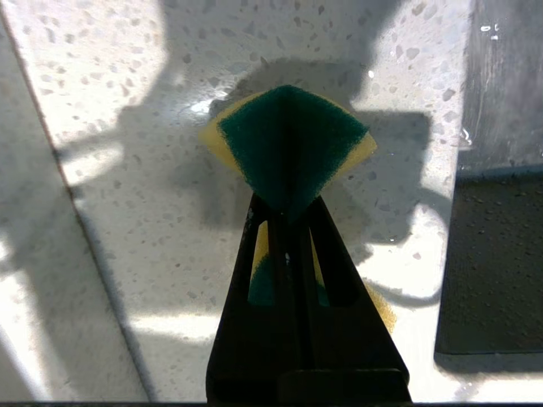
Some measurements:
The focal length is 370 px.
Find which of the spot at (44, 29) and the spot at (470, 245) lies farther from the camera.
The spot at (470, 245).
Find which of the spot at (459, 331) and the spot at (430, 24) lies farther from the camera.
The spot at (459, 331).
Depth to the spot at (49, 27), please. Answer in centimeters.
~12.1 centimeters.
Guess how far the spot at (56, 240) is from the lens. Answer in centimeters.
~14.0 centimeters.
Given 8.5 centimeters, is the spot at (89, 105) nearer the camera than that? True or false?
False.
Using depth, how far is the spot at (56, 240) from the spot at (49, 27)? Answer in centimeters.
~7.7 centimeters.
